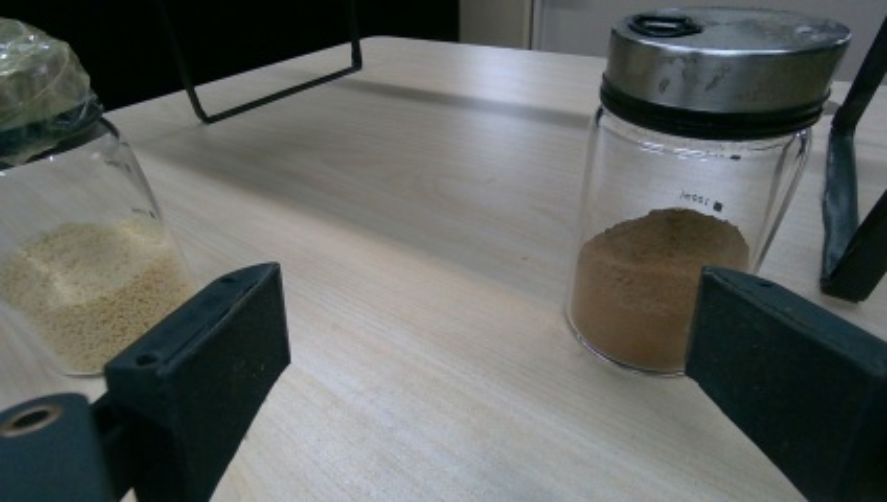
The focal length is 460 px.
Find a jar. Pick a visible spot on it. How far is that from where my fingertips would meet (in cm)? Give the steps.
Where the fingertips would meet: at (478, 286), depth: about 11.2 cm
Jar: at (718, 74), depth: about 10.1 cm
Forward = object depth - fingertip depth = 10.1 - 11.2 = -1.1 cm
Right of the fingertips: about 5.3 cm
Down from the fingertips: about -4.8 cm
Total distance = sqrt(forward^2 + right^2 + down^2) = sqrt((-1.1)^2 + 5.3^2 + (-4.8)^2) = 7.2 cm
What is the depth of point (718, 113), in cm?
10.6
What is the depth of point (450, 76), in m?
0.477
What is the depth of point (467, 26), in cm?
182.2
